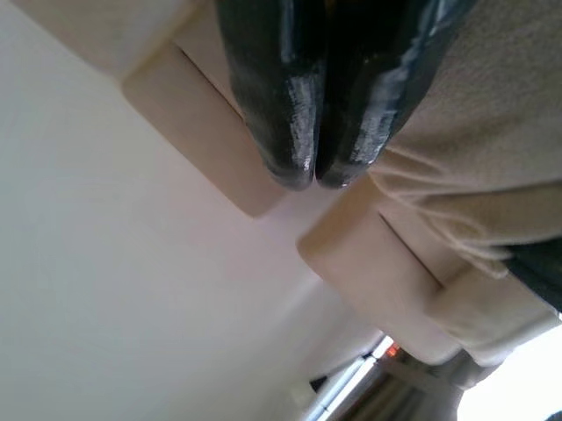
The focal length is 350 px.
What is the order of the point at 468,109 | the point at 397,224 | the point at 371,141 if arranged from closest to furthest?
the point at 371,141 < the point at 468,109 < the point at 397,224

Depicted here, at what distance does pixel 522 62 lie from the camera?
0.080m

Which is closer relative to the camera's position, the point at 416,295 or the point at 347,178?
the point at 347,178

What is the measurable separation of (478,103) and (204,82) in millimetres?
875

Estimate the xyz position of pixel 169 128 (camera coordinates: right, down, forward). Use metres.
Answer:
(-0.286, -0.220, 0.899)

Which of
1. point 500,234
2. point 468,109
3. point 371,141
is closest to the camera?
point 371,141

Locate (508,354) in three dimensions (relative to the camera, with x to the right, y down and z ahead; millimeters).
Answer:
(579, 358, 886)

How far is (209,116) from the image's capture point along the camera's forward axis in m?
0.898

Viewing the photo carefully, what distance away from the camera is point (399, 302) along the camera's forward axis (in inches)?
34.73

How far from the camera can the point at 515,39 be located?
0.077 metres

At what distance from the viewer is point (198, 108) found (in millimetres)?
889

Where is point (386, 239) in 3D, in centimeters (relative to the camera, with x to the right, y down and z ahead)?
(26.0, 6.3, 86.2)

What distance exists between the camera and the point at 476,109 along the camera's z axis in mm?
94

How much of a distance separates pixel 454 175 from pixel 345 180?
0.056m

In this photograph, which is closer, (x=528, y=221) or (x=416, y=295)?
(x=528, y=221)

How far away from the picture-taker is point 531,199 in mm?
111

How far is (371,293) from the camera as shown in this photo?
878 mm

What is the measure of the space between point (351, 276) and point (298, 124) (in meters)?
0.844

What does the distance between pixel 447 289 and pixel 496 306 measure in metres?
0.114

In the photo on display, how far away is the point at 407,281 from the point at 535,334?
33.4 centimetres

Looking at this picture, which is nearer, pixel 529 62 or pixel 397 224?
pixel 529 62

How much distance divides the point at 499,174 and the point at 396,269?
80.8 centimetres

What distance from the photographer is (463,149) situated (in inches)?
4.28
